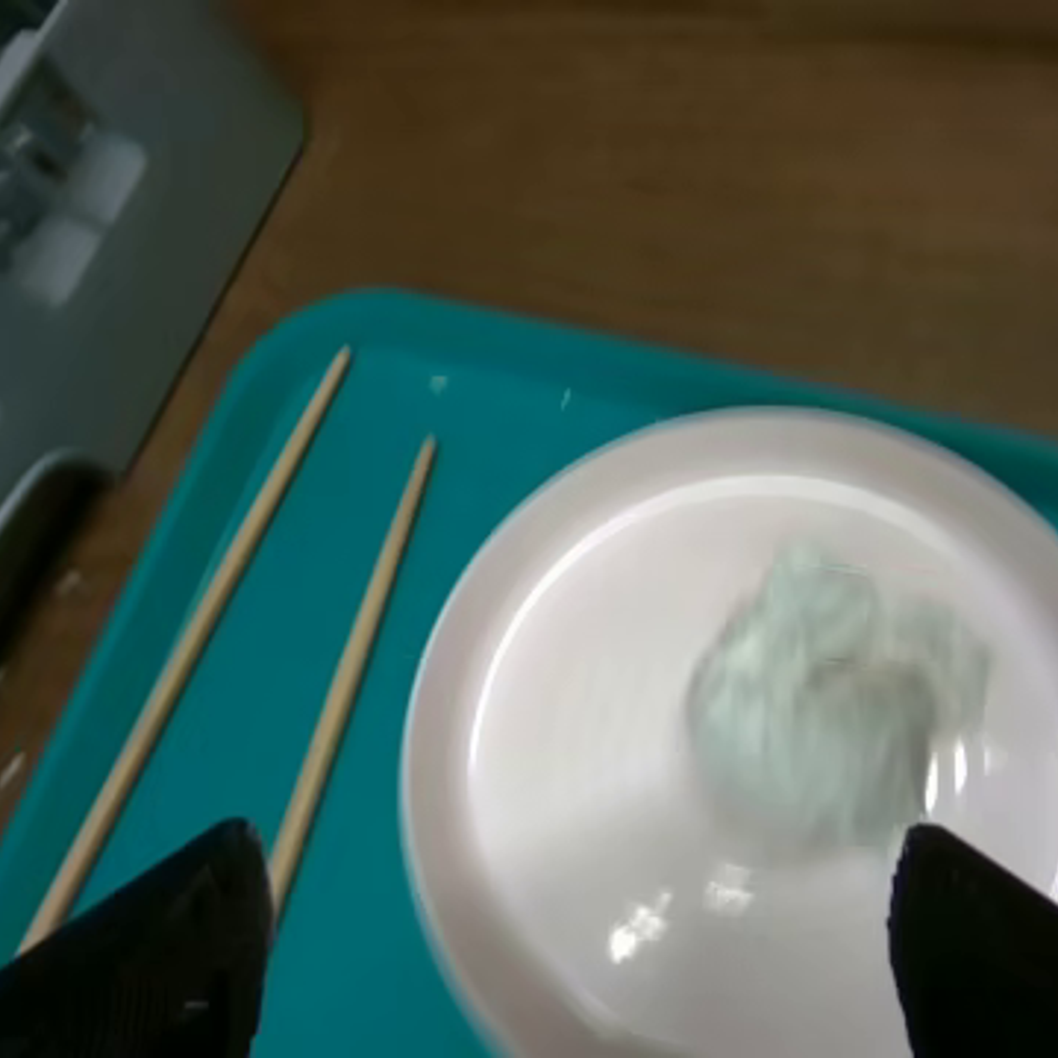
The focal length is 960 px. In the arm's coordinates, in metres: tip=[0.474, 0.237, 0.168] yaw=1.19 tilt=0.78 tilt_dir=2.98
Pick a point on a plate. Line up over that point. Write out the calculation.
Plate: at (542, 736)
Going straight down, the gripper lands at: (709, 859)
Gap right in the picture ≈ -0.045 m
Gap up in the picture ≈ 0.032 m
Picture right, in the arm's axes = (cos(yaw), sin(yaw)) = (cos(1.19), sin(1.19)) = (0.372, 0.928)
Picture up, in the arm's axes = (-sin(yaw), cos(yaw)) = (-0.928, 0.372)
Move = gap right × picture right + gap up × picture up = -0.045 × (0.372, 0.928) + 0.032 × (-0.928, 0.372) = (-0.046, -0.030) m
Target = tip + move = (0.474, 0.237) + (-0.046, -0.030) = (0.428, 0.207) m
Distance to move = √((-0.046)² + (-0.030)²) = 0.055 m
Lined up before the move (within 0.02 m)? 0.055 ≥ 0.02, so no
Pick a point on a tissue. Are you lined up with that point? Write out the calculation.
Tissue: at (836, 706)
Going straight down, the gripper lands at: (709, 859)
Gap right in the picture ≈ 0.034 m
Gap up in the picture ≈ 0.038 m
Picture right, in the arm's axes = (cos(yaw), sin(yaw)) = (cos(1.19), sin(1.19)) = (0.372, 0.928)
Picture up, in the arm's axes = (-sin(yaw), cos(yaw)) = (-0.928, 0.372)
Move = gap right × picture right + gap up × picture up = 0.034 × (0.372, 0.928) + 0.038 × (-0.928, 0.372) = (-0.023, 0.046) m
Target = tip + move = (0.474, 0.237) + (-0.023, 0.046) = (0.451, 0.283) m
Distance to move = √((-0.023)² + 0.046²) = 0.051 m
Lined up (within 0.02 m)? 0.051 ≥ 0.02, so no
